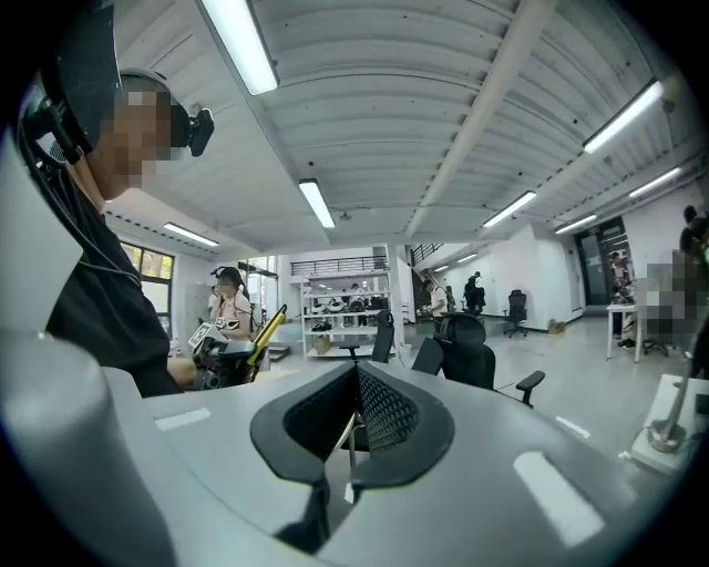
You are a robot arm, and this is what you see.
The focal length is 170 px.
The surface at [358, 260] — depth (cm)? 498.8 centimetres.
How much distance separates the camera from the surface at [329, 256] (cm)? 498.8 centimetres.
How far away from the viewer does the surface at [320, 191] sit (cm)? 178.8 centimetres.
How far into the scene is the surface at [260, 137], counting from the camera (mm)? 1065 millimetres.
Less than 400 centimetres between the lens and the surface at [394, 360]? Yes.
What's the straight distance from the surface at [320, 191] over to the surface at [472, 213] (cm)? 307.2 centimetres.
